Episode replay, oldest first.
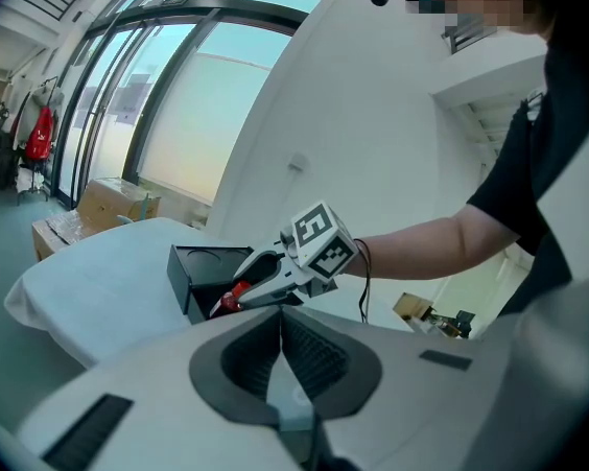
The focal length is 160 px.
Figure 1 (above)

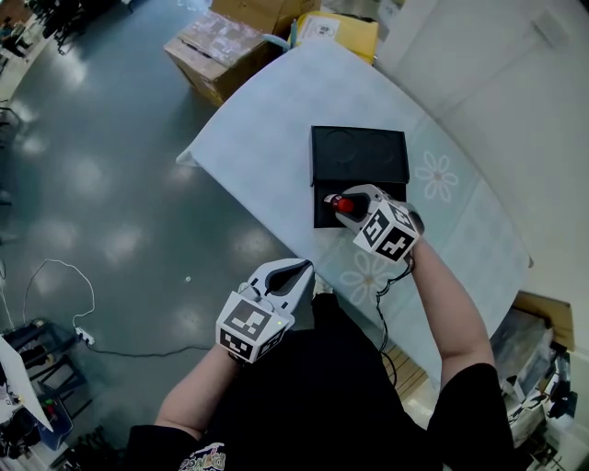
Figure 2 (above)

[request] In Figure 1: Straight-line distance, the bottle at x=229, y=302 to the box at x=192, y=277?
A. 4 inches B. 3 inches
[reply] A. 4 inches
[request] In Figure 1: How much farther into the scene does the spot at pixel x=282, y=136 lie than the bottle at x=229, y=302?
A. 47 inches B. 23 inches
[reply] B. 23 inches
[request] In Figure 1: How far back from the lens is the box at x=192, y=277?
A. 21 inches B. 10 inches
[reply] B. 10 inches
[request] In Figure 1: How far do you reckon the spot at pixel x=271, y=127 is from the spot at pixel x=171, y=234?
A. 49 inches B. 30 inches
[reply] B. 30 inches
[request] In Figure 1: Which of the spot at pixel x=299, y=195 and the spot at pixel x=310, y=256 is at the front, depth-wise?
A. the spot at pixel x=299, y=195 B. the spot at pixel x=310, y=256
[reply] B. the spot at pixel x=310, y=256
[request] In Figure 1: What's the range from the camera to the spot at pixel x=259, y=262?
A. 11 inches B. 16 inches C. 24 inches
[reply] A. 11 inches
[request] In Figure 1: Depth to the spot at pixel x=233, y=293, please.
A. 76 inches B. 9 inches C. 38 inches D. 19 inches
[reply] B. 9 inches
